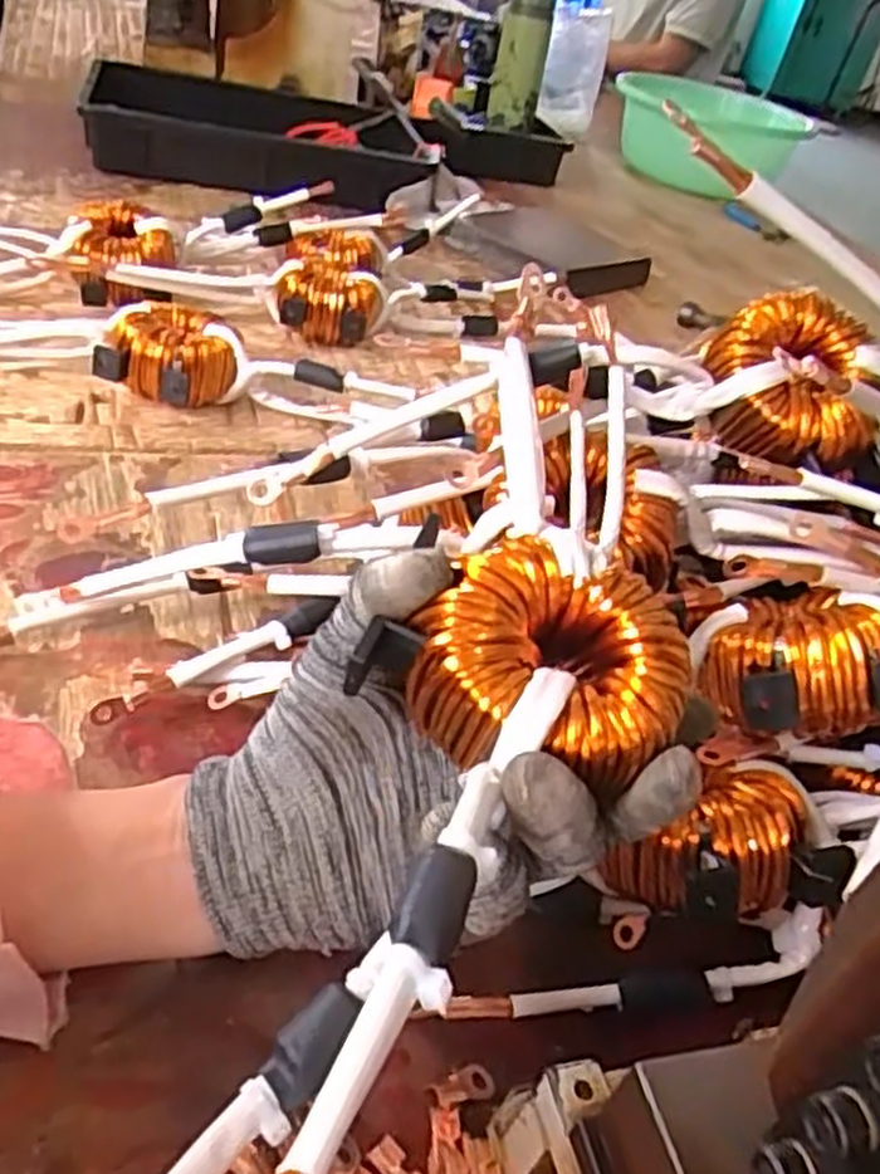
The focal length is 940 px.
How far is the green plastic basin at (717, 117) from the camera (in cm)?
142.8
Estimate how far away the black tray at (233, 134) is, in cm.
105.1
